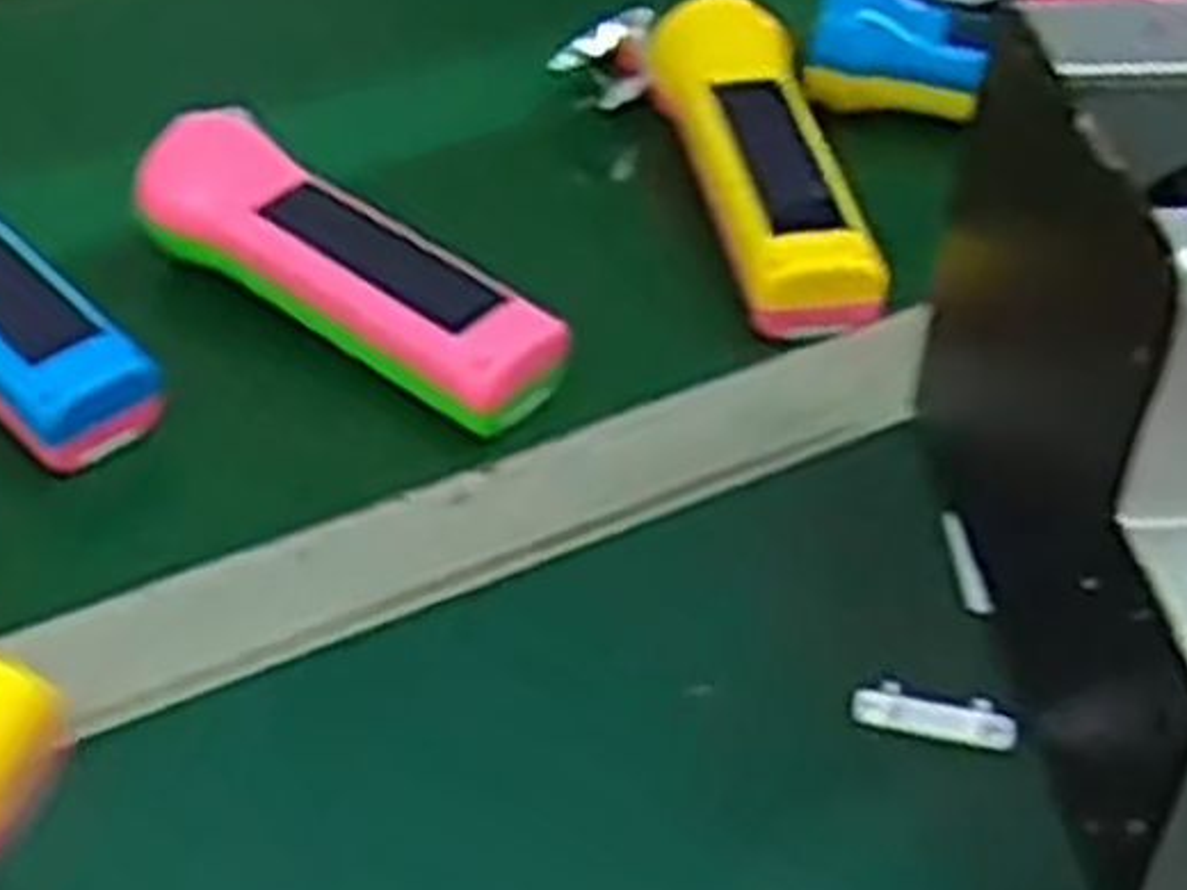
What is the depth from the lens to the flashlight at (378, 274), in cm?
59.6
